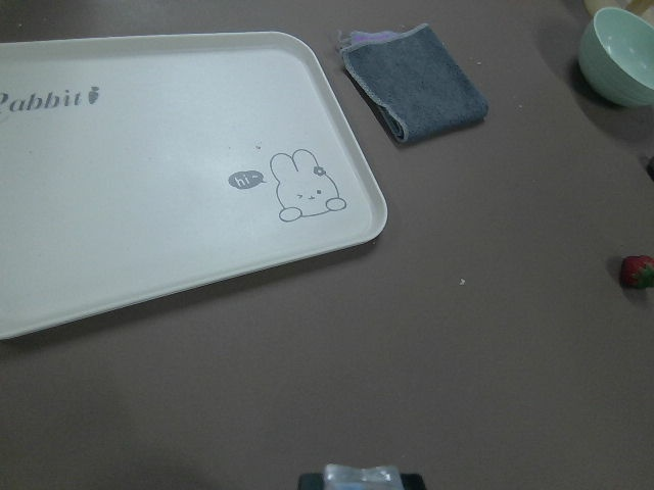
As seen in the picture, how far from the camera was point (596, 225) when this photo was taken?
481mm

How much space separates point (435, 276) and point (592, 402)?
16.4cm

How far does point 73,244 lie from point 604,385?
0.426 meters

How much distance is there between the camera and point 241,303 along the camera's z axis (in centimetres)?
33.2

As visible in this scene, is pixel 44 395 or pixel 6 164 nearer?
pixel 44 395

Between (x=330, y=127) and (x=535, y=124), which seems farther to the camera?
(x=535, y=124)

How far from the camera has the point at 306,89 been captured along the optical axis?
43.5 cm

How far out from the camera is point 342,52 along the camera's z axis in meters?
0.458

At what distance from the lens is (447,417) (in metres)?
0.343

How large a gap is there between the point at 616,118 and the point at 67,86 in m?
0.590

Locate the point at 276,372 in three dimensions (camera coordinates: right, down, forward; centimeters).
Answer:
(-3.4, 8.4, 31.9)

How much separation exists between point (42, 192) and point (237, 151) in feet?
0.464

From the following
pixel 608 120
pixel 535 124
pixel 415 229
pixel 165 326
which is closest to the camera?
pixel 165 326

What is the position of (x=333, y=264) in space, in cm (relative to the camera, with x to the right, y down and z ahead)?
(0.5, 1.3, 36.8)

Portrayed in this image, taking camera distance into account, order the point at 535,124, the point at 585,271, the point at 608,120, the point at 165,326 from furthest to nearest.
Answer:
1. the point at 608,120
2. the point at 535,124
3. the point at 585,271
4. the point at 165,326

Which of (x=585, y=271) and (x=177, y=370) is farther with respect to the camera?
(x=585, y=271)

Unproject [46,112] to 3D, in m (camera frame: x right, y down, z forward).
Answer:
(-0.205, -0.098, 0.345)

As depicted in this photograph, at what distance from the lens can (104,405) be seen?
0.279 meters

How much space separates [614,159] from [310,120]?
1.184ft

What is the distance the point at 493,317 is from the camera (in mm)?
393

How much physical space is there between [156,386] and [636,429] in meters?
0.378

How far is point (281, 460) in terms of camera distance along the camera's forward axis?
296mm

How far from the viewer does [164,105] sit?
0.379 m
